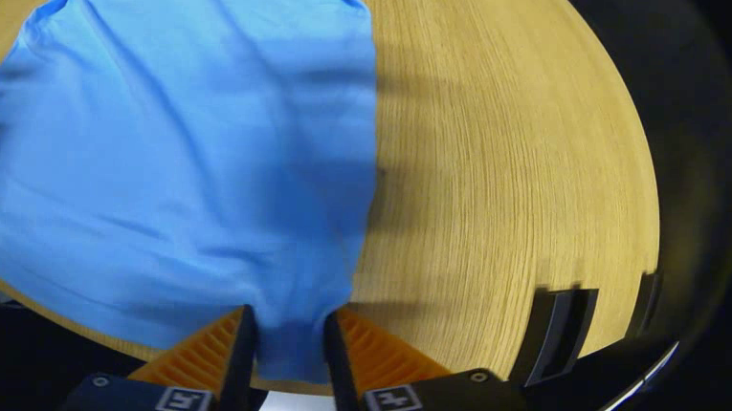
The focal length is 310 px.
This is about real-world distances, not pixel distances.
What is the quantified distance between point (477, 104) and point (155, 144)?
198 mm

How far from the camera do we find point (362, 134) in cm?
16.2

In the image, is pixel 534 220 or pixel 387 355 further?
pixel 534 220

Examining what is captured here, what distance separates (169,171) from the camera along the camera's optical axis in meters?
0.133

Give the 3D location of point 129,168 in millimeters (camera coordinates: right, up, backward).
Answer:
(-125, 21, -127)

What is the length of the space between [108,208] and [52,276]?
68 mm

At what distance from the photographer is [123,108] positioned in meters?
0.130

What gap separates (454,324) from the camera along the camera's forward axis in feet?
0.506

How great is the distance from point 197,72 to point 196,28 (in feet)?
0.168

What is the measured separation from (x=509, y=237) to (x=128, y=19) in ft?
1.068

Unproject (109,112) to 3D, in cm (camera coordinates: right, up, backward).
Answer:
(-15.0, 6.3, -12.7)

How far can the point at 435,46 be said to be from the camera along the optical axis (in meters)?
0.190

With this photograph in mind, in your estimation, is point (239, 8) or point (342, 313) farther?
point (239, 8)

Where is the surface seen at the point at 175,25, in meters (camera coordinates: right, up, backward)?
(-0.128, 0.149, -0.151)

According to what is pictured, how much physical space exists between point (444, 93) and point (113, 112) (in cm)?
20.8

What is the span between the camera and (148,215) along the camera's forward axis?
126mm

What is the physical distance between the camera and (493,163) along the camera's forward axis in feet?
0.571

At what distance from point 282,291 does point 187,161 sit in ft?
0.295

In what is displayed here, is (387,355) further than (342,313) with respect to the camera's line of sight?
No

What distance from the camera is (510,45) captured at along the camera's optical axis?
20.7cm

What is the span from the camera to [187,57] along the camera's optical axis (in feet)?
0.485
